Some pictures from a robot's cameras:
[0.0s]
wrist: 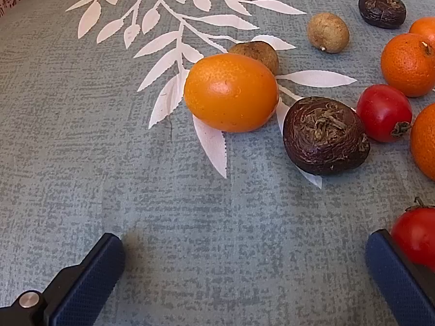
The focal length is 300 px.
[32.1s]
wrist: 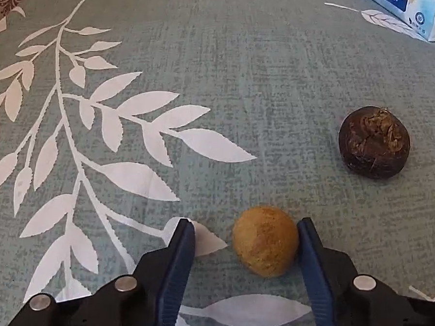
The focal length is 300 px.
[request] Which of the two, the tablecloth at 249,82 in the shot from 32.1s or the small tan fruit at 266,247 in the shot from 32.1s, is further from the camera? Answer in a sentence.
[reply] The more distant is the tablecloth.
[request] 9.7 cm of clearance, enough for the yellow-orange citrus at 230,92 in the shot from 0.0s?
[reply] Yes
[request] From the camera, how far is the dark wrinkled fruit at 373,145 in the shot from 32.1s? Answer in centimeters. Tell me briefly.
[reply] Around 13.7 cm.
